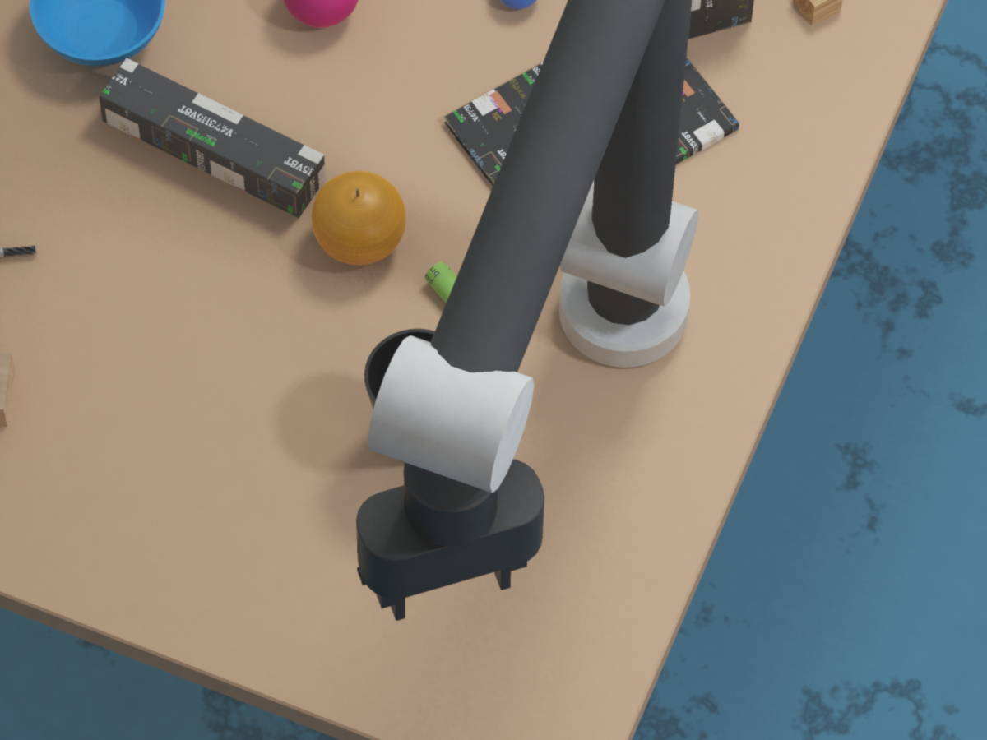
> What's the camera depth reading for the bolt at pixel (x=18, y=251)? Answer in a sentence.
In this image, the depth of the bolt at pixel (x=18, y=251) is roughly 3.09 m.
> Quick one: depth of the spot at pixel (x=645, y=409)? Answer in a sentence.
The spot at pixel (x=645, y=409) is at a depth of 3.03 m.
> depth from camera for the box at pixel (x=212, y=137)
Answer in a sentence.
Along the camera's viewing axis, the box at pixel (x=212, y=137) is 3.10 m out.
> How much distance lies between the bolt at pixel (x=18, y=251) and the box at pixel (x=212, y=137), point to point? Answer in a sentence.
The direct distance between the bolt at pixel (x=18, y=251) and the box at pixel (x=212, y=137) works out to 0.18 m.
